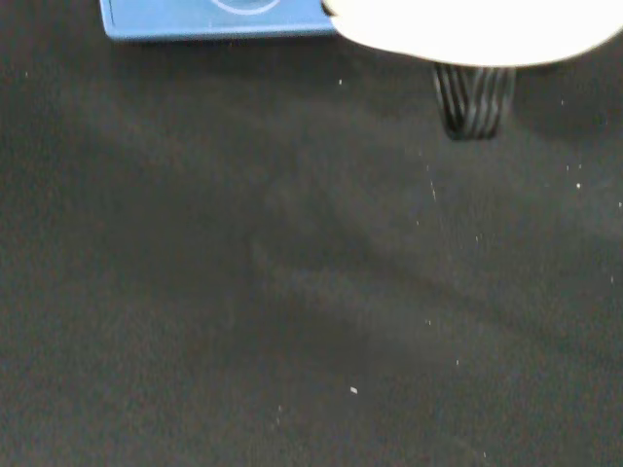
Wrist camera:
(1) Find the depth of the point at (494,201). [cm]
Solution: 28.7 centimeters
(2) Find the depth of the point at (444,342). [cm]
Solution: 27.2 centimeters
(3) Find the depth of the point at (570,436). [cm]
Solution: 27.6 centimeters
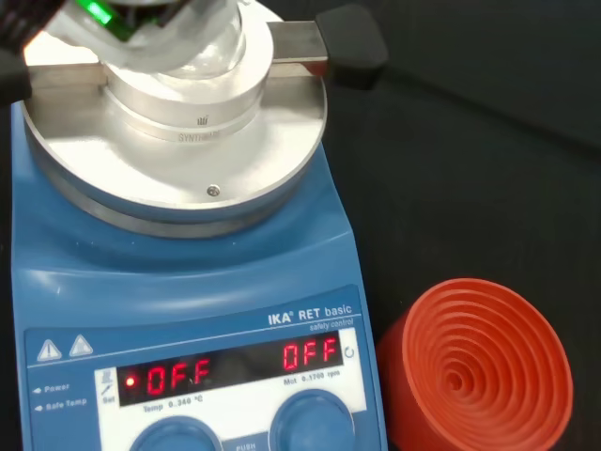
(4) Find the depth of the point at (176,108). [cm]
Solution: 23.6 centimeters
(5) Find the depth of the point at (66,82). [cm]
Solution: 24.9 centimeters
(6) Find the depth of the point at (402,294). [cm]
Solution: 35.4 centimeters
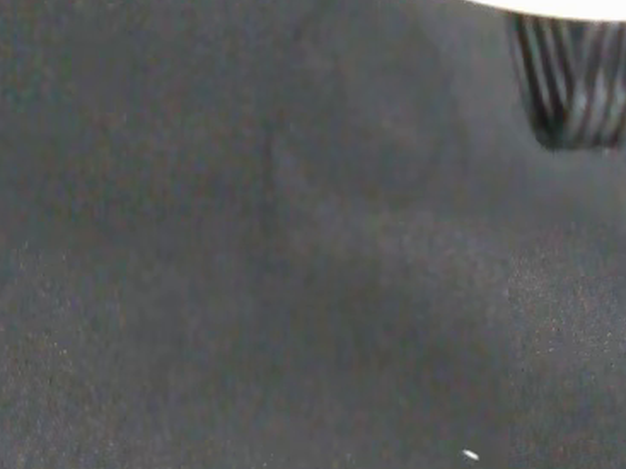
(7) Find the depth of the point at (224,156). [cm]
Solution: 22.4 centimeters
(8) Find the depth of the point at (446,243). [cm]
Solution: 22.9 centimeters
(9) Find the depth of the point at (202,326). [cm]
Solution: 22.0 centimeters
